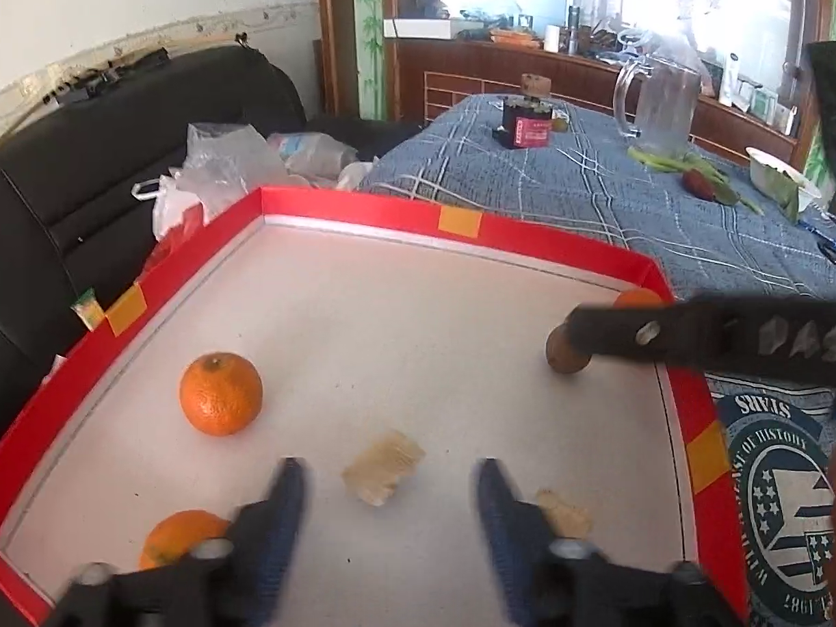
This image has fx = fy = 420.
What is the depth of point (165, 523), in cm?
9.9
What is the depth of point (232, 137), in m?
0.614
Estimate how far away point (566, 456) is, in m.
0.148
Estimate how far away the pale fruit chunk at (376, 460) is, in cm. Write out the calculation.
True size: about 1.4 cm
Edges: (365, 449), (398, 482)
Apparent size = sqrt((398 - 365)^2 + (482 - 449)^2) = 47 px
Depth = focal length * true size / apparent size = 420 * 1.4 / 47 = 12.5 cm
